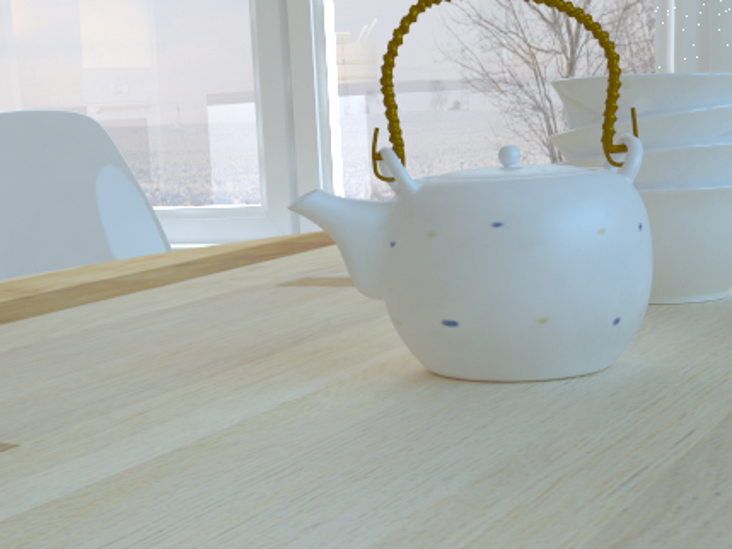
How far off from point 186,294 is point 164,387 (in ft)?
1.45

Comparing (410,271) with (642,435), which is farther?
(410,271)

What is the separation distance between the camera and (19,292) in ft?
4.45

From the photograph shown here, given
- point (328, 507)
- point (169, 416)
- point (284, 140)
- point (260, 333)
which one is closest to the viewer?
point (328, 507)

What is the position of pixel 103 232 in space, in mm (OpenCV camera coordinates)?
(-380, -61, 2161)

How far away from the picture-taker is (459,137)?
363 cm

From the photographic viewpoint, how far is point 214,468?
25.4 inches

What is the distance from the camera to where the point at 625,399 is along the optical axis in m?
0.75

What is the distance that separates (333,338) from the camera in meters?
0.99

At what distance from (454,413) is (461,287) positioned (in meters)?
0.08

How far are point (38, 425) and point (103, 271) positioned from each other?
0.76 m

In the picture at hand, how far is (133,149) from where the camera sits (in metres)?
4.02

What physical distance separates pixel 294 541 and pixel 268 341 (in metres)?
0.46

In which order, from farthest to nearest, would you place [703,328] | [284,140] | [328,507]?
[284,140]
[703,328]
[328,507]

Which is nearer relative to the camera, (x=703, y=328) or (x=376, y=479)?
(x=376, y=479)

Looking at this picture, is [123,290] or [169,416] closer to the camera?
[169,416]

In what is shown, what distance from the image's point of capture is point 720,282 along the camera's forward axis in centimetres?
107

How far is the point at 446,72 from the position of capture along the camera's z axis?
3.62 meters

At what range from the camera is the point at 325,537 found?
1.75 ft

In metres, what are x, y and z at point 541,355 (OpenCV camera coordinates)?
(0.09, 0.04, 0.79)

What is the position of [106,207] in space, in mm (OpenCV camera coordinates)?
(-377, -98, 2170)

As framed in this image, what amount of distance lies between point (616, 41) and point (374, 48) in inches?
23.2

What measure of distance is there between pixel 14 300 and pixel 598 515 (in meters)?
0.84
